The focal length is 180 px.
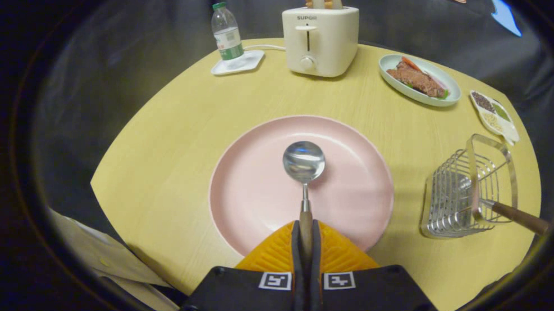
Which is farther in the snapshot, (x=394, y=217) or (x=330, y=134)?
(x=330, y=134)

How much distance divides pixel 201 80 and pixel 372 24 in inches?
23.36

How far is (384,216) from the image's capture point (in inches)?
6.11

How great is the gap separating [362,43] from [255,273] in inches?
29.27

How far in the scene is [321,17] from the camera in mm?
214

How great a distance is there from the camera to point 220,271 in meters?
0.070

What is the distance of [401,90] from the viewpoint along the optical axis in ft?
0.878

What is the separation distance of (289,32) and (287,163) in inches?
11.35

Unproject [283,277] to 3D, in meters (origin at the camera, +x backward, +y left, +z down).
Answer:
(-0.066, 0.000, 0.063)

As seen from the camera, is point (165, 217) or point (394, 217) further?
point (165, 217)

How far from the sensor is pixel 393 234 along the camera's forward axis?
0.163m

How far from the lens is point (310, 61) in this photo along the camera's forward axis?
0.305 m

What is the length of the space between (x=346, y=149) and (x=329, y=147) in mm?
24

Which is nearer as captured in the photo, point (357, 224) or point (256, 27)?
point (357, 224)

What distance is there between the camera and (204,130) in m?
0.324

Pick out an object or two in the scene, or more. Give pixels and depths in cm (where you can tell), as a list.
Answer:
- spoon [303,171]: 19.3 cm
- pink plate [249,178]: 23.5 cm
- wire cutlery holder [465,189]
- fork [507,213]

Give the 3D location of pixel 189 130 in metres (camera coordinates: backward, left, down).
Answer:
(-0.336, 0.178, -0.055)

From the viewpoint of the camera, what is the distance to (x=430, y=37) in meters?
0.306
